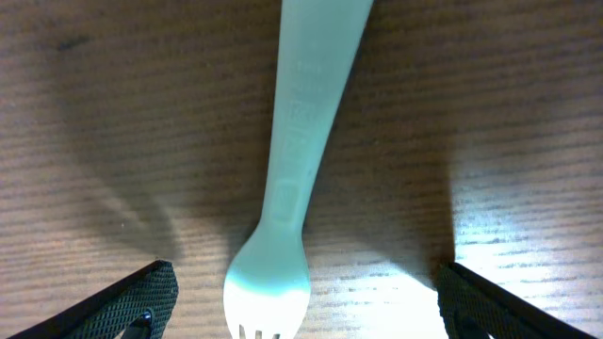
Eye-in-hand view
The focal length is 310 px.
To be in line with the fork, the fingertips should slide 1 cm to the left.
